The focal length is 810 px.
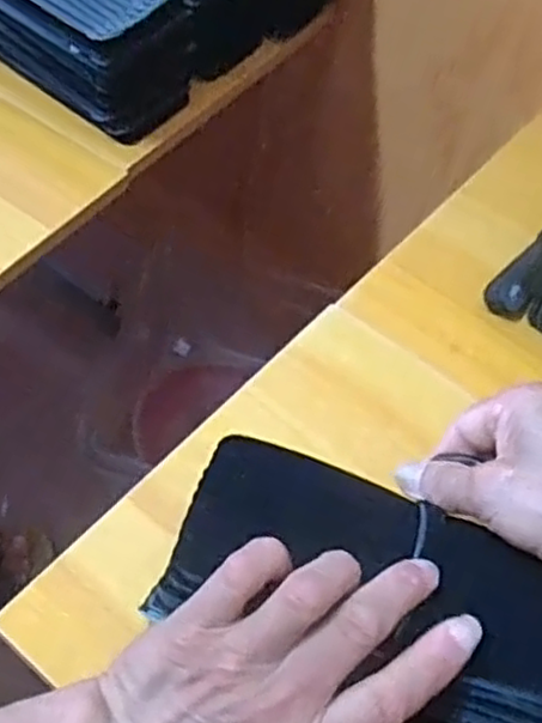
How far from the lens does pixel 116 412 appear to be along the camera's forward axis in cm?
107.9

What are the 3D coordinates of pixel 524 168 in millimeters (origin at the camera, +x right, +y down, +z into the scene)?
(200, -152, 671)

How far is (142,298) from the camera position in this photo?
1067 mm

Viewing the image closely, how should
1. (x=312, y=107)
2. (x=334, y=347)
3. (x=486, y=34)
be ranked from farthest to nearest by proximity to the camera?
(x=312, y=107)
(x=486, y=34)
(x=334, y=347)

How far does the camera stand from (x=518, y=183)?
65.6 centimetres

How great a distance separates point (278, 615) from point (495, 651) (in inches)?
4.29

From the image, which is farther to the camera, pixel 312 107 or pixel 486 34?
pixel 312 107

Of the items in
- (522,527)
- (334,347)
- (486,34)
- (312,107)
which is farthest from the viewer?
(312,107)

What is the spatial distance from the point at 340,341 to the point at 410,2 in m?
0.377

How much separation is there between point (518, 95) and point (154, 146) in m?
0.319

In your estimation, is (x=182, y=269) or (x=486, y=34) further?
(x=182, y=269)

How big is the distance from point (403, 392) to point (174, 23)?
1.049ft

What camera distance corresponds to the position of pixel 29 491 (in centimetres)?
103.8

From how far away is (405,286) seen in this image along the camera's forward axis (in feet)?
1.877

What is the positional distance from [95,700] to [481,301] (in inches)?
14.75

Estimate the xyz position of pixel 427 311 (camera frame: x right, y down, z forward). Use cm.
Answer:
(10.6, -3.3, 56.5)

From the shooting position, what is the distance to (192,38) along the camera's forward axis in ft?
2.059

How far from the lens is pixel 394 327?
55.5 cm

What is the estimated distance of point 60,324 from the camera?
1030 millimetres

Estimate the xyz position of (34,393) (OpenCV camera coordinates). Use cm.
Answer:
(-30.6, 4.1, 103.1)

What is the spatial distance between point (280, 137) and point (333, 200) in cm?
10.5

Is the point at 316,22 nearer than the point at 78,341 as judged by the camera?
Yes

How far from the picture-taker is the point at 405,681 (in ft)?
1.019
